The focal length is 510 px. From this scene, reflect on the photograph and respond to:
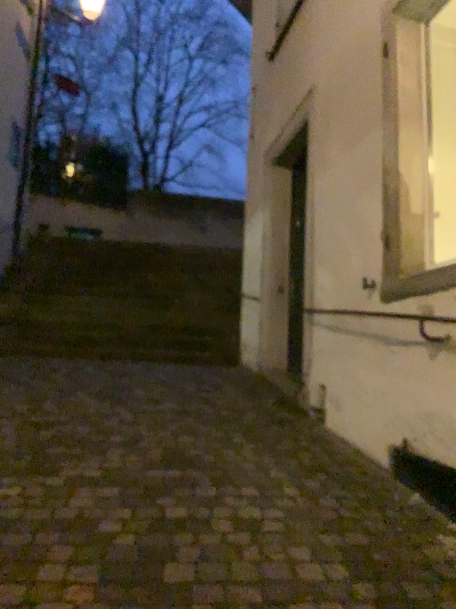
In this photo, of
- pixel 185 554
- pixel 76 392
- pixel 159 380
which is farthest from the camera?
pixel 159 380

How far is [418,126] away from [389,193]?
410mm

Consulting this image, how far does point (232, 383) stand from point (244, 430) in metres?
1.36

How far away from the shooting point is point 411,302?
2.50 m

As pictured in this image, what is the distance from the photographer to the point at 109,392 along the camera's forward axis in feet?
12.6

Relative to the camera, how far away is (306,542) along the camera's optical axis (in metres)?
1.78

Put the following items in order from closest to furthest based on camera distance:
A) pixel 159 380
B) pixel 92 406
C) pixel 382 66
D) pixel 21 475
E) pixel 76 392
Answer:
pixel 21 475
pixel 382 66
pixel 92 406
pixel 76 392
pixel 159 380

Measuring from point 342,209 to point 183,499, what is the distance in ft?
6.89

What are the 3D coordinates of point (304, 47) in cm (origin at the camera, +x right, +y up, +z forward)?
(64, 207, 425)

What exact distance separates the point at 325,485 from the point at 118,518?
0.95 metres

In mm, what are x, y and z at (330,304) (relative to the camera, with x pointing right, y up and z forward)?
(687, -44, 3426)

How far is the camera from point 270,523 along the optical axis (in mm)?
1899

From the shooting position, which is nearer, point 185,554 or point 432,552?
point 185,554

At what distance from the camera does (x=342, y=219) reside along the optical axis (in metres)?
3.33

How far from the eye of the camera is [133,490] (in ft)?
6.95

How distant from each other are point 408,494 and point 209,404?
1675 millimetres

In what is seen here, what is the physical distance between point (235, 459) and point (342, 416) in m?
0.85

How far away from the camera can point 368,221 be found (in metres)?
2.97

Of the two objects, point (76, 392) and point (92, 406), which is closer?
point (92, 406)

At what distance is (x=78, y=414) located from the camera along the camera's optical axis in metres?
3.24

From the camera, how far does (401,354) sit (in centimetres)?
251

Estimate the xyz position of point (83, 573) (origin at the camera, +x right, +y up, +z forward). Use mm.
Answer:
(-428, -817, 1527)
